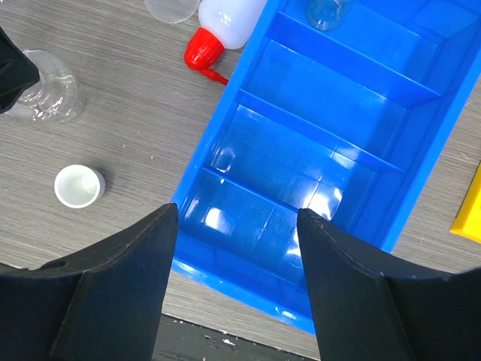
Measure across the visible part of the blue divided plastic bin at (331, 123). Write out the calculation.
Actual size ≈ 19.4 cm
Opposite edges: (227, 87), (424, 182)
Size in the image = √((424 − 227)² + (182 − 87)²) = 219 px
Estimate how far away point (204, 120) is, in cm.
33.9
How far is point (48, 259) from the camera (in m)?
0.34
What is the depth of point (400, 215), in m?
0.26
